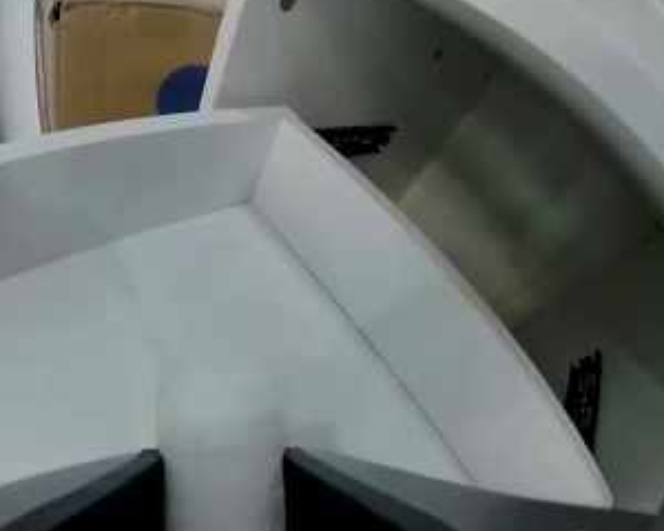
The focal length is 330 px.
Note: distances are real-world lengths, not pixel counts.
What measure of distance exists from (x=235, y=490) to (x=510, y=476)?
0.207m

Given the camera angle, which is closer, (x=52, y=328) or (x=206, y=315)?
(x=52, y=328)

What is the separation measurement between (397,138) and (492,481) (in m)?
0.412

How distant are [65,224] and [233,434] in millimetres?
155

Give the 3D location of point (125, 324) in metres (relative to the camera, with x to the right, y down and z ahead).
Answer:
(-0.113, 0.032, 0.158)

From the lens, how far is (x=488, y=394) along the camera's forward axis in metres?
0.198

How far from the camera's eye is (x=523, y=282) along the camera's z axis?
0.635 metres

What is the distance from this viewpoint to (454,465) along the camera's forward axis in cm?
22.0

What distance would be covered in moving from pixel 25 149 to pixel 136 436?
0.150 metres

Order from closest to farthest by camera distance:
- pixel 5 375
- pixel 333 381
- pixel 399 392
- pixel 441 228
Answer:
pixel 5 375 < pixel 333 381 < pixel 399 392 < pixel 441 228

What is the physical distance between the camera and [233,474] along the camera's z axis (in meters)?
0.077

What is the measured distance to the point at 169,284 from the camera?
18.8cm

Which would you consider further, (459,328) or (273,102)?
(273,102)

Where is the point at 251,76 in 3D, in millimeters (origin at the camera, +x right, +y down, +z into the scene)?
(-47, -130, 209)

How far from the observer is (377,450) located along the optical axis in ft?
0.645

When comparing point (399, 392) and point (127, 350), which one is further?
point (399, 392)

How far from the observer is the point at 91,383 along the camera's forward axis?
0.130 meters

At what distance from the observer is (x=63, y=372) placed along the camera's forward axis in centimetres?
12.4

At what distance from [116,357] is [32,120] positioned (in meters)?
0.514

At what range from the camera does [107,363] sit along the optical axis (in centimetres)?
14.0

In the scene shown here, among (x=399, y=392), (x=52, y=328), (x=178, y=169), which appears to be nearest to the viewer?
(x=52, y=328)

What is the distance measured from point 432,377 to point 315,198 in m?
0.142

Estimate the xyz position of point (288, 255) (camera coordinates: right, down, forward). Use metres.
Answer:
(-0.032, -0.008, 0.256)
